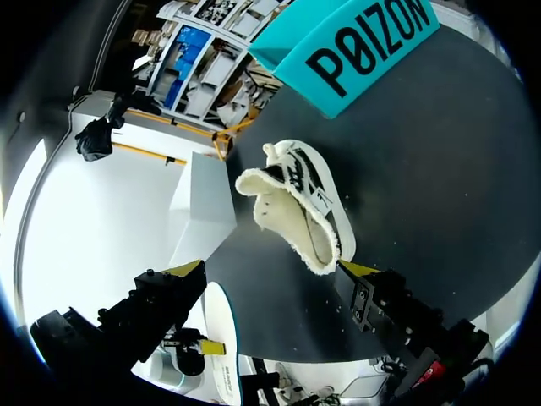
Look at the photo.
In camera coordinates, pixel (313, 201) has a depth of 9.0 inches.
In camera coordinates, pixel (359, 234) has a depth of 9.2 inches.
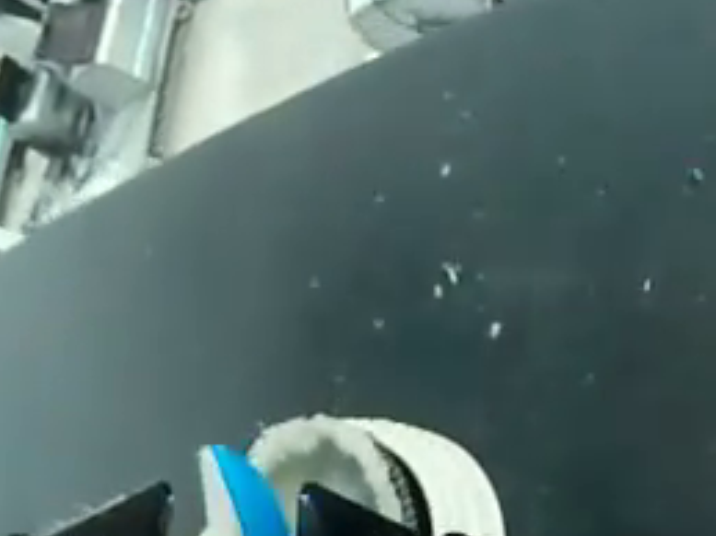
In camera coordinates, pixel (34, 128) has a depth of 75.2 inches.
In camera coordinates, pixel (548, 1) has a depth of 7.6 inches.
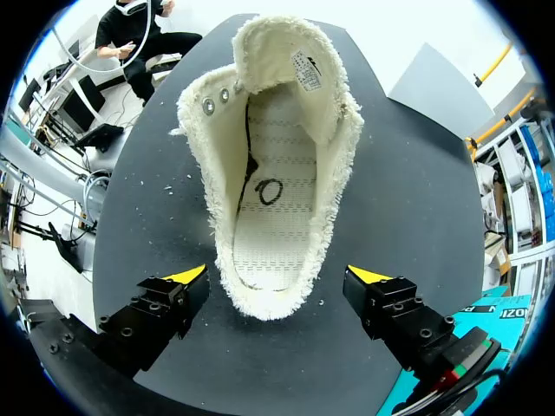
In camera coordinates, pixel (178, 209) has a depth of 6.1 inches.
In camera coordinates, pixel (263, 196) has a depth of 6.1 inches.
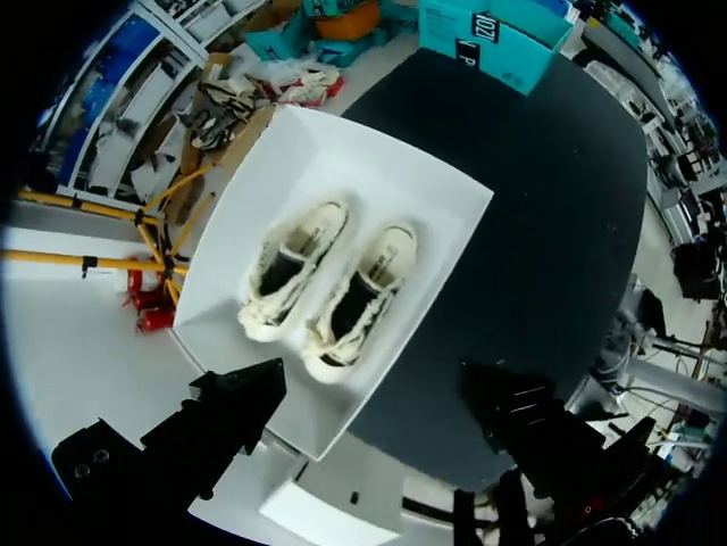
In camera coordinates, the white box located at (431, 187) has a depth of 11.5 inches.
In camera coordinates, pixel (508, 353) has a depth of 13.1 inches.
